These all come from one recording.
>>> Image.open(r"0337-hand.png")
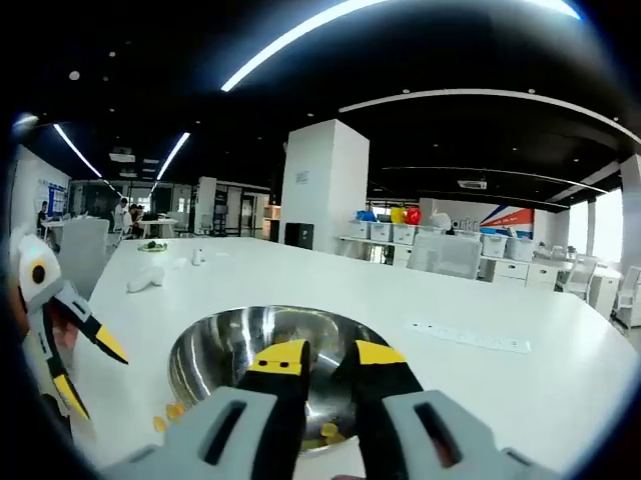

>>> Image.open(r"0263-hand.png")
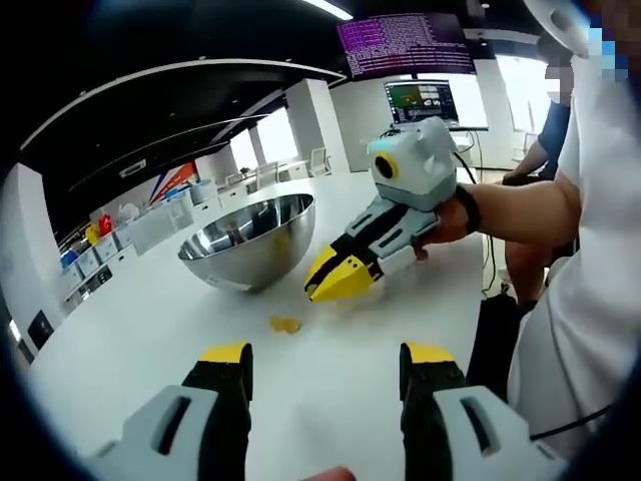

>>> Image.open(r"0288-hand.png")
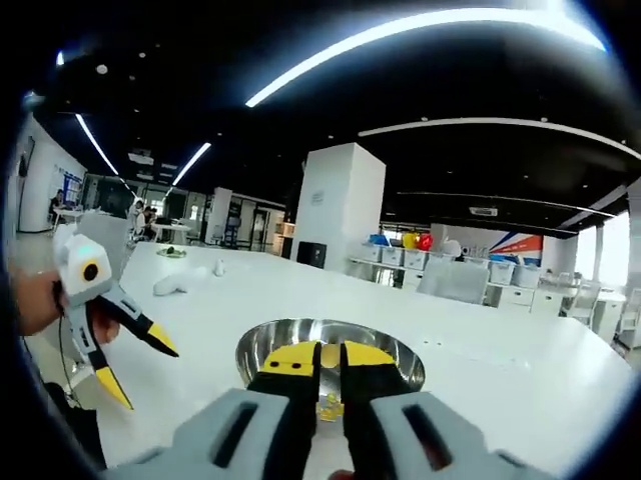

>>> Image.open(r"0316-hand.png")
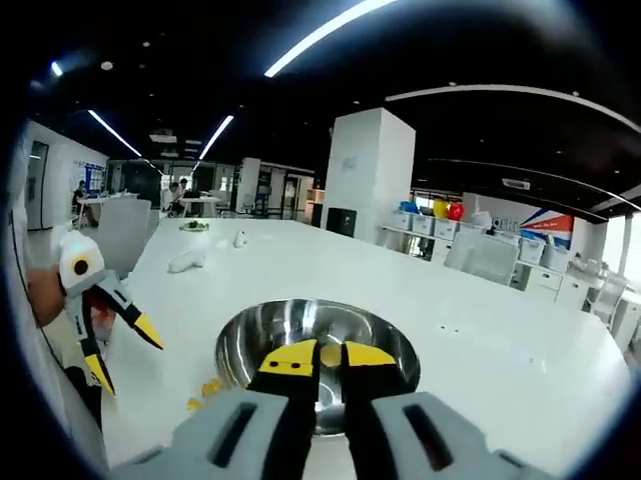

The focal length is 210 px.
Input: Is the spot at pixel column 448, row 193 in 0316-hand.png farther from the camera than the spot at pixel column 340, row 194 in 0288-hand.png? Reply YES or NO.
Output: YES
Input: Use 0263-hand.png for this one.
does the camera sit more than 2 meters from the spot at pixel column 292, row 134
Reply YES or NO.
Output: YES
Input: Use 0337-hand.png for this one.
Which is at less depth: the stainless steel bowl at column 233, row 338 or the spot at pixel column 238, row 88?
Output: the stainless steel bowl at column 233, row 338
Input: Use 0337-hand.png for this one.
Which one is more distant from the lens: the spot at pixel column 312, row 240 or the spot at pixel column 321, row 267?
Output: the spot at pixel column 312, row 240
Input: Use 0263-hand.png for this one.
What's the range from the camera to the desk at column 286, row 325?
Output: 0.20 meters
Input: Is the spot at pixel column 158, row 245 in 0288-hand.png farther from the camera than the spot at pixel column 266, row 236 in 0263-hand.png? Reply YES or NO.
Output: YES
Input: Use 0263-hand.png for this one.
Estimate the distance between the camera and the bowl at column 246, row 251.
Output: 0.19 meters
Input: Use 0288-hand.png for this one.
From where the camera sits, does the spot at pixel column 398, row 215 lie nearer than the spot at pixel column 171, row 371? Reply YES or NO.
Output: NO
